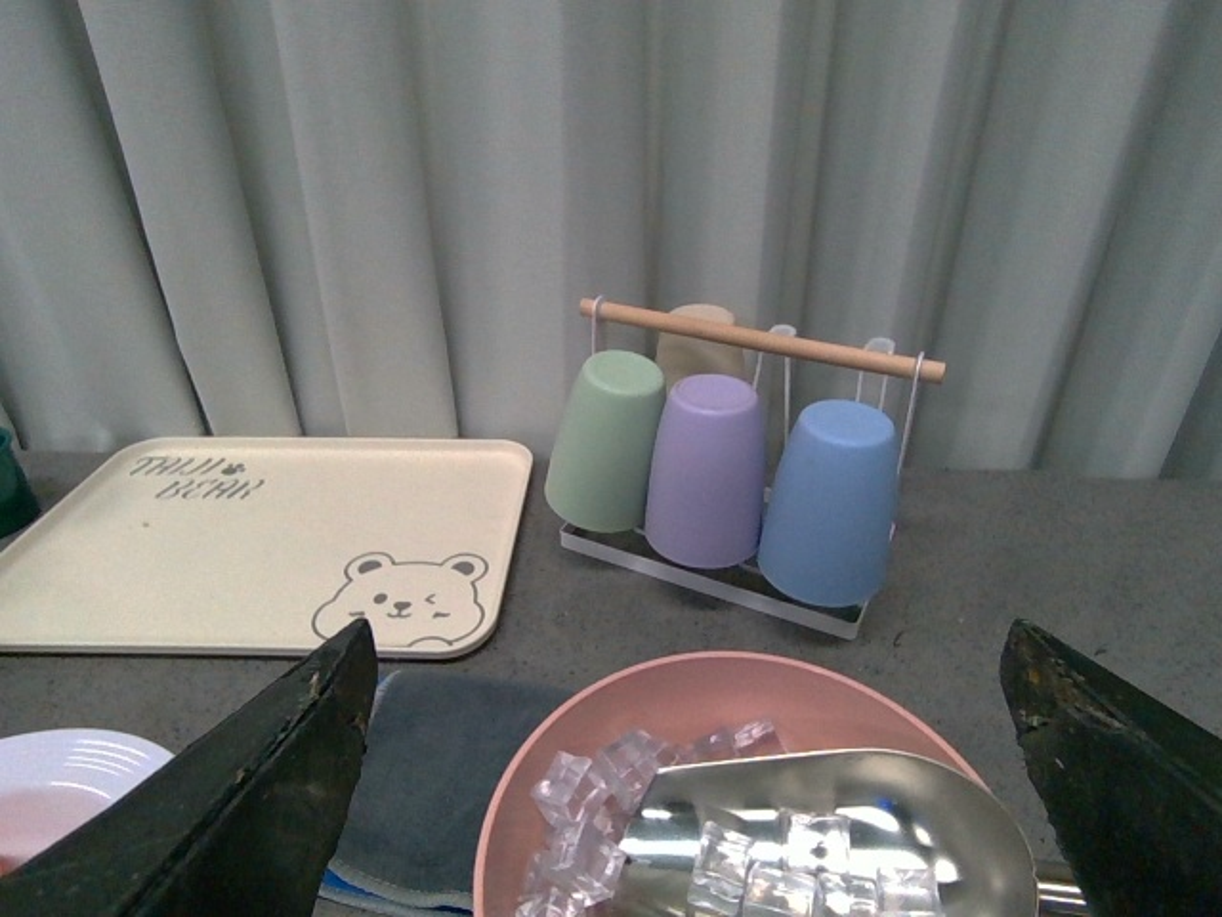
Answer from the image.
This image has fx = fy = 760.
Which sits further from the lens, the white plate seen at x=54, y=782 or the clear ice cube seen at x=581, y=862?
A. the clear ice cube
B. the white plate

B

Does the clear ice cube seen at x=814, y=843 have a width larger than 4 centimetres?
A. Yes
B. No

B

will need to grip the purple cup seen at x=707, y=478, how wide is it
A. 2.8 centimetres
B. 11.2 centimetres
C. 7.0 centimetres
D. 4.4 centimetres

C

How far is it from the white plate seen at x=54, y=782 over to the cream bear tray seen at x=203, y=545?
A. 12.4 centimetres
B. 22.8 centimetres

B

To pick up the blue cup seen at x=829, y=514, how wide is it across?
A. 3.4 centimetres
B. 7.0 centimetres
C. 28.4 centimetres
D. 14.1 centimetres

B

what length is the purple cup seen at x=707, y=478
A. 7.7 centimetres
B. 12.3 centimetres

B

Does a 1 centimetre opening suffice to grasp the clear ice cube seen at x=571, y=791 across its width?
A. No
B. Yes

A

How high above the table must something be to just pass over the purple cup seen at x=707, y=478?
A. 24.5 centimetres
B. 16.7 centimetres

B

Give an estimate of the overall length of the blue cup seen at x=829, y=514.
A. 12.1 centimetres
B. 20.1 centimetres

A

